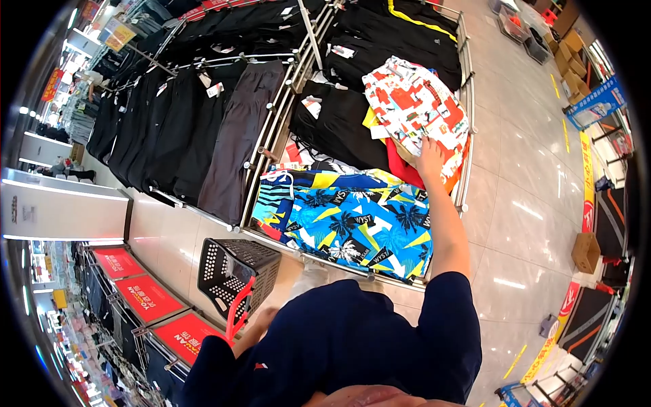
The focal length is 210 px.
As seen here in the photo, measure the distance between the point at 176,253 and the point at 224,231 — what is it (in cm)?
60.1

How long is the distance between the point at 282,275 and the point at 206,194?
0.855 meters

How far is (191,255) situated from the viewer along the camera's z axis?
1.619 metres

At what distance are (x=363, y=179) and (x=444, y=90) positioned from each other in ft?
1.444

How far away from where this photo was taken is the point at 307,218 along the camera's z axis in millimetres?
674

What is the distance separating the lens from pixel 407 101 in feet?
1.960

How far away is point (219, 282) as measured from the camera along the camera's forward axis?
1222mm

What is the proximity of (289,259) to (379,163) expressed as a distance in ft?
3.256

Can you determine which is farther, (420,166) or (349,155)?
(349,155)

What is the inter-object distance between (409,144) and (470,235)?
1.142 meters

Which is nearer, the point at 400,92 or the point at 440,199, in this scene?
the point at 440,199

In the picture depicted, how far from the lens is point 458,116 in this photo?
1.887 ft

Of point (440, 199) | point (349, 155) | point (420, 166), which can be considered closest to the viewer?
point (440, 199)

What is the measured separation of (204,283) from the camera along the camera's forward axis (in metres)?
1.109

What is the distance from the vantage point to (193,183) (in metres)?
0.779

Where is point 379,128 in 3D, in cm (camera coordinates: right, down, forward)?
(19.6, -25.9, 67.0)

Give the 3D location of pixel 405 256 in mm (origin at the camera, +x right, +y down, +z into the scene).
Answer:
(263, 167, 615)

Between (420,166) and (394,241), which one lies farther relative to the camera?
(394,241)

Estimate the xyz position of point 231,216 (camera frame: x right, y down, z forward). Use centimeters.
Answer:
(-33.3, 4.5, 71.2)

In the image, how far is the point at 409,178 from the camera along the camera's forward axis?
670mm

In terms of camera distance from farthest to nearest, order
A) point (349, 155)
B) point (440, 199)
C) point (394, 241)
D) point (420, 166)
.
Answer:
point (349, 155), point (394, 241), point (420, 166), point (440, 199)

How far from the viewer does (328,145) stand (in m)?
0.712

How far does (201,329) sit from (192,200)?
1.232m
